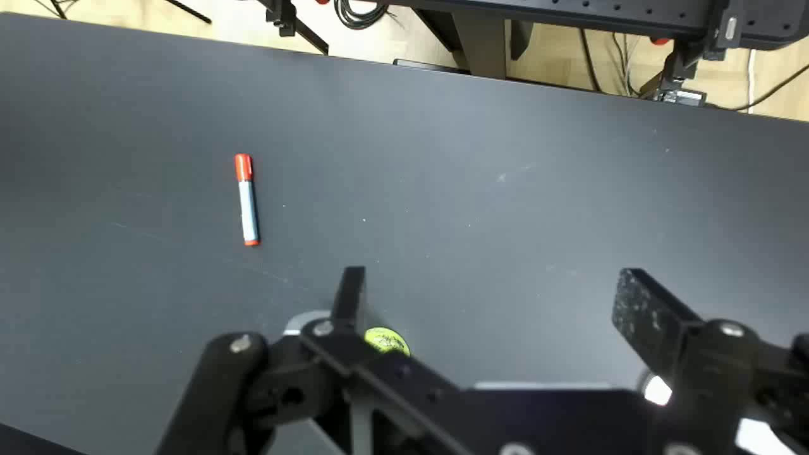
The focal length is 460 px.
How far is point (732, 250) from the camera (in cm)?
55.0
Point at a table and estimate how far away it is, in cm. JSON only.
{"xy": [443, 189], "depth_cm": 61.4}
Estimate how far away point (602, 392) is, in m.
0.096
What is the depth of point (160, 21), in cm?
163.0
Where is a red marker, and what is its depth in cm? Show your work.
Position in the image: (248, 202)
Edge pixels: (242, 153), (252, 246)
Size in pixels = sqrt((252 - 242)^2 + (246 - 153)^2) = 94 px
True size: about 13.2 cm
Distance from the camera = focal length * true size / size in pixels = 460 * 13.2 / 94 = 64.6 cm
